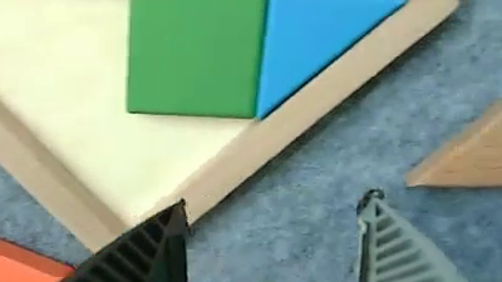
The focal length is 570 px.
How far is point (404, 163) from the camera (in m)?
0.16
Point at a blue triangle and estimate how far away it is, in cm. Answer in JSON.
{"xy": [311, 24], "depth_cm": 14.5}
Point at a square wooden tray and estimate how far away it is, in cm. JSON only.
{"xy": [99, 164], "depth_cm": 16.6}
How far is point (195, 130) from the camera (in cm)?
16.1
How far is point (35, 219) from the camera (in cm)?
17.5
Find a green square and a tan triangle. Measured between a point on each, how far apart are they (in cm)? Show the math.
Green square: at (195, 30), depth: about 14.6 cm
Tan triangle: at (498, 152), depth: about 15.4 cm
Difference in the image plane: about 8.8 cm
Depth difference = 15.4 - 14.6 = 0.8 cm
Straight-line distance = sqrt(difference in the image plane^2 + depth difference^2) = sqrt(8.8^2 + 0.8^2) = 8.8 cm
